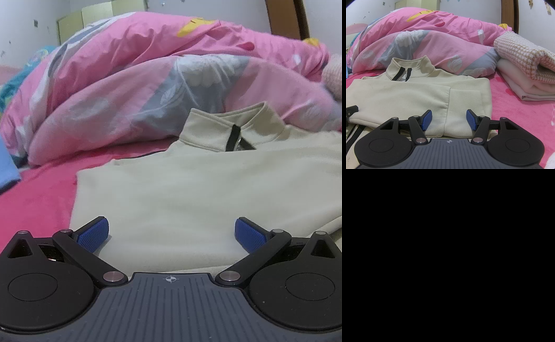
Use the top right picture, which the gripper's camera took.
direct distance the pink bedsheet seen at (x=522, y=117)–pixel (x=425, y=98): 7.9 inches.
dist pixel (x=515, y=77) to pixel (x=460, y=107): 8.4 inches.
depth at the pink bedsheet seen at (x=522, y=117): 6.3 inches.
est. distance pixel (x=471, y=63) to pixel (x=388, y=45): 13.7 inches.
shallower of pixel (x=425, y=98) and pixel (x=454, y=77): Pixel (x=425, y=98).
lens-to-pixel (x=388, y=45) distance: 12.9 inches.
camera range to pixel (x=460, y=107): 6.6 inches.
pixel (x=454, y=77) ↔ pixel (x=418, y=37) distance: 8.1 inches.
